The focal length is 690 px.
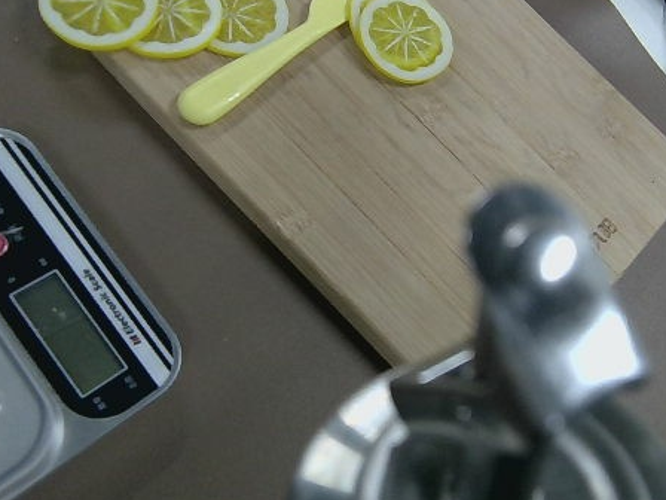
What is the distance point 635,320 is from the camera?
0.389 metres

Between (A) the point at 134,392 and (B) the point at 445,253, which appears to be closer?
(A) the point at 134,392

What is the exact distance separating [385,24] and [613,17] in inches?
7.21

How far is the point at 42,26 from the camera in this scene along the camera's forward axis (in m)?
0.375

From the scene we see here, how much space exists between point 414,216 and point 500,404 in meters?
0.195

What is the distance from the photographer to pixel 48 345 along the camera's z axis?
0.977ft

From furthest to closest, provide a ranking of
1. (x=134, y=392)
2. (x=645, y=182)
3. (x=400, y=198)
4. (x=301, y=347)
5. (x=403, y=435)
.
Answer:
(x=645, y=182) > (x=400, y=198) > (x=301, y=347) > (x=134, y=392) > (x=403, y=435)

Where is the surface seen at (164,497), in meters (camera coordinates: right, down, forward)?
(-0.072, 0.107, 0.305)

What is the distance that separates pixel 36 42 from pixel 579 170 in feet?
1.009

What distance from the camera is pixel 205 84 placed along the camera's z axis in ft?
1.165

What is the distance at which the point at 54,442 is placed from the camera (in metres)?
0.274

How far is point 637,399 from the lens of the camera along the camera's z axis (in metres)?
0.371

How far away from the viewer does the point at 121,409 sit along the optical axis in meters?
0.294

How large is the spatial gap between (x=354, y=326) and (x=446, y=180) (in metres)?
0.097

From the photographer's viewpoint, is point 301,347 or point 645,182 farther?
point 645,182

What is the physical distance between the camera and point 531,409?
171 mm

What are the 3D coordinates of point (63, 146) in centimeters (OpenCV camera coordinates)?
(-13.3, -5.1, 35.3)

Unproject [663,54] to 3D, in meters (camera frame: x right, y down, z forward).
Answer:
(0.308, -0.183, 0.616)

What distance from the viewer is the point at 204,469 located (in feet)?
1.023

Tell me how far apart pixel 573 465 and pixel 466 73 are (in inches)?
11.09

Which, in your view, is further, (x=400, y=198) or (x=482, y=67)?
(x=482, y=67)

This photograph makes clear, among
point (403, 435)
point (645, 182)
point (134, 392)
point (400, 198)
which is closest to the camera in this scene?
point (403, 435)

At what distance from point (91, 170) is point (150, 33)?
77mm
